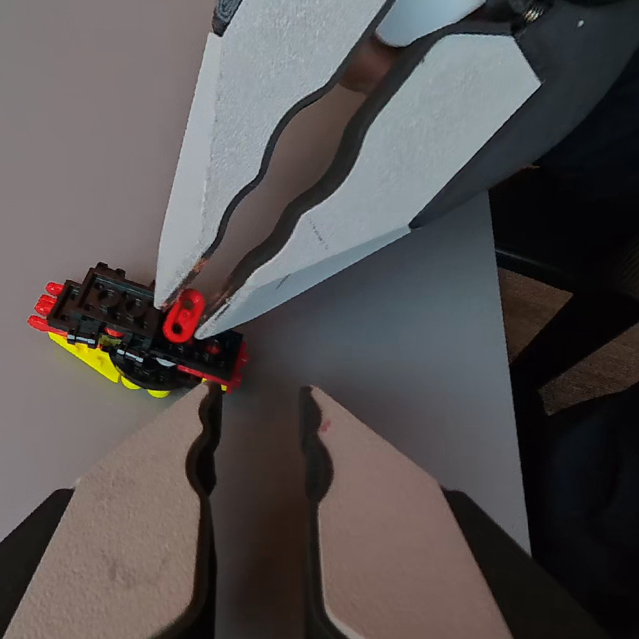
distance from camera to the point at (218, 162)?

132 mm

Which has the larger depth value, the point at (472, 484) or the point at (91, 273)?

the point at (472, 484)

Work out which of the point at (301, 71) and the point at (470, 204) is closer to the camera.

the point at (301, 71)

how far away is the point at (472, 484) from the point at (91, 273)

148 mm

